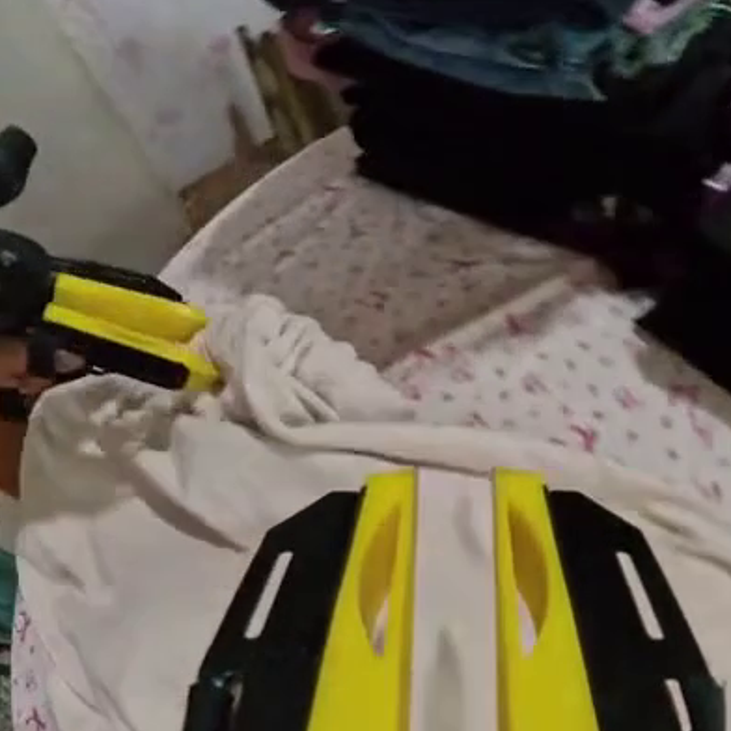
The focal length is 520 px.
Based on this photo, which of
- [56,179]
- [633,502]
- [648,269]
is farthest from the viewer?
[56,179]

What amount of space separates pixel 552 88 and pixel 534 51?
0.139ft

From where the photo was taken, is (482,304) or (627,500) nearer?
(627,500)

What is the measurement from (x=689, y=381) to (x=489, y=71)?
38.6 cm

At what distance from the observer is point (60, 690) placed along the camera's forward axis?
441 mm

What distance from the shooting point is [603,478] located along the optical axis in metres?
0.412

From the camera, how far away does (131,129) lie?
2.252 m

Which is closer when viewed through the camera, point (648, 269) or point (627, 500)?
point (627, 500)

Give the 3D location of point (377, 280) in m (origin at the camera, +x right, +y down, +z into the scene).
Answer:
(0.014, -0.109, 0.677)

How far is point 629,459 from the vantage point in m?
0.417

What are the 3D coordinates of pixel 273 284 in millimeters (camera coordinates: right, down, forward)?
(-131, -117, 754)

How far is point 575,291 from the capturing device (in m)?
0.557

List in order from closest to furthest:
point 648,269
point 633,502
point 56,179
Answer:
1. point 633,502
2. point 648,269
3. point 56,179

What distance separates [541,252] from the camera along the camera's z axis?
60.9cm

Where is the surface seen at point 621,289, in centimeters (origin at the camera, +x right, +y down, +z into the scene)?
(27.6, -9.3, 53.7)

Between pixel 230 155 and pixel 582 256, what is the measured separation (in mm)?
2357

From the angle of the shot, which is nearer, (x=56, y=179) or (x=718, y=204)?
(x=718, y=204)

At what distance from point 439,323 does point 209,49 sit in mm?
2273

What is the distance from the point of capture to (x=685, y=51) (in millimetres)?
440

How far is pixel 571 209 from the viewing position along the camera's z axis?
22.22 inches

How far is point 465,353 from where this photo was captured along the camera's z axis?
0.554 metres

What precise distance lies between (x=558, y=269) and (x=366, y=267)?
0.816 ft

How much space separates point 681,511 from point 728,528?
0.043 m
